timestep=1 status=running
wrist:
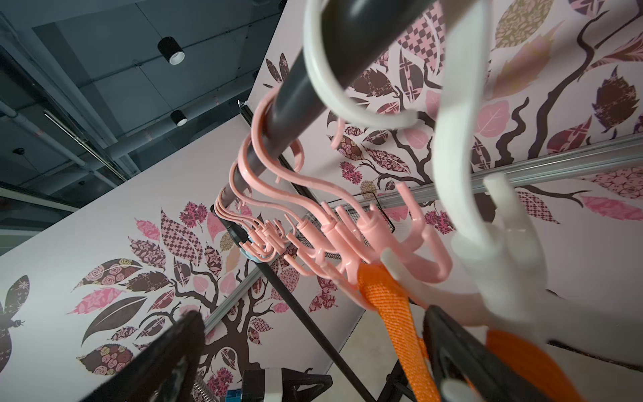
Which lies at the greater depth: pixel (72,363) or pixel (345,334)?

pixel (345,334)

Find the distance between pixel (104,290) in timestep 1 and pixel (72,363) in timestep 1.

17.4 cm

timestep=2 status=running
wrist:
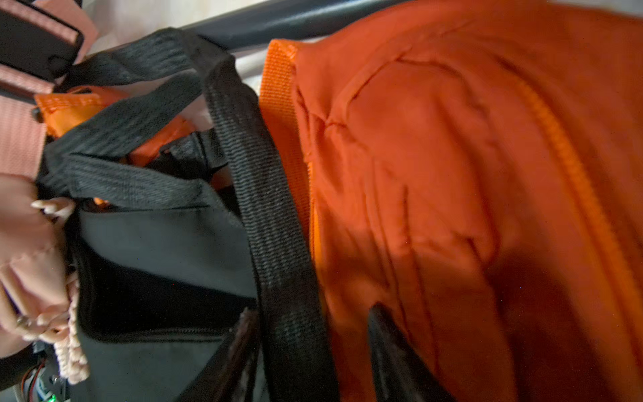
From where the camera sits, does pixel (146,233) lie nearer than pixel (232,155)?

no

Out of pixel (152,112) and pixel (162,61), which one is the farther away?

pixel (162,61)

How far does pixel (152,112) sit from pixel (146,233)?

6.8 cm

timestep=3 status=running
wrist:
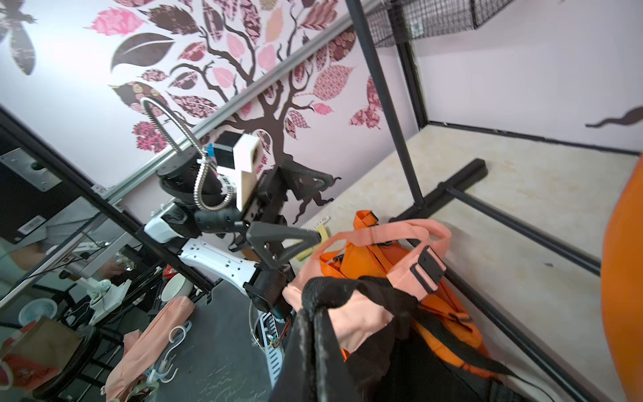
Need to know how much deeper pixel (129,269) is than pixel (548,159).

63.3 cm

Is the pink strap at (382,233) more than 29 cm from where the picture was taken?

yes

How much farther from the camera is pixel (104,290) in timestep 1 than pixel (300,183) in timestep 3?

30.7 cm

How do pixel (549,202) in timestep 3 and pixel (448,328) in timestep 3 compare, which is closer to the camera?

pixel (448,328) in timestep 3

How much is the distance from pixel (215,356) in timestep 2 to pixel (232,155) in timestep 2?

6.6 cm

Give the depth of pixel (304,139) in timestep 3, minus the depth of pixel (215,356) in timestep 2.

72.3 cm

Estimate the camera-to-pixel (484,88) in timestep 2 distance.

6.5 cm

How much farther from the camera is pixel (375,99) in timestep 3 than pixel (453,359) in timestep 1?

75.1 cm

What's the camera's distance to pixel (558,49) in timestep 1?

30.5 cm

